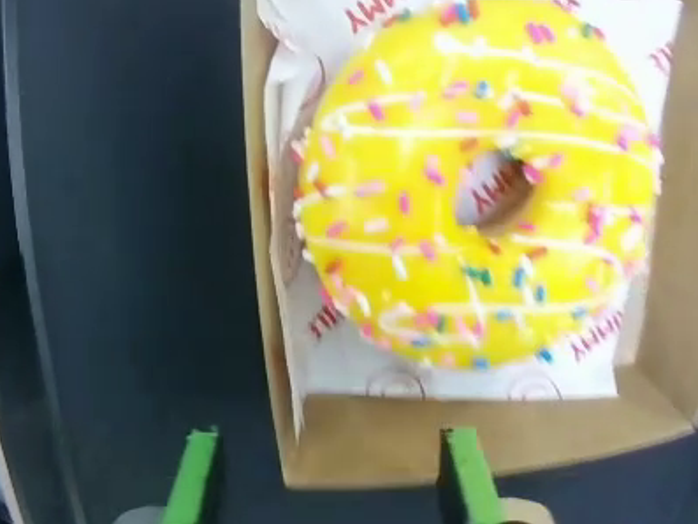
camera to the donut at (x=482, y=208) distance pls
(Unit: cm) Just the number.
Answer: 16.6
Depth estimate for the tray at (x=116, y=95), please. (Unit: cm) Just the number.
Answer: 16.0
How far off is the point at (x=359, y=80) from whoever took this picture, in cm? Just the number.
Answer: 13.0
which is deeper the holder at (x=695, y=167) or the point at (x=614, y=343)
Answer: point at (x=614, y=343)
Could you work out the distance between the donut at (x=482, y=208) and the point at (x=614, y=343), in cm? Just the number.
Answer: 7.2
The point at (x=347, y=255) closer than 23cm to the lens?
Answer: yep
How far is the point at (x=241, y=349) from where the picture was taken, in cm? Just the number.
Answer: 18.6
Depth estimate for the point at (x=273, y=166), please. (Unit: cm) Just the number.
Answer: 14.4
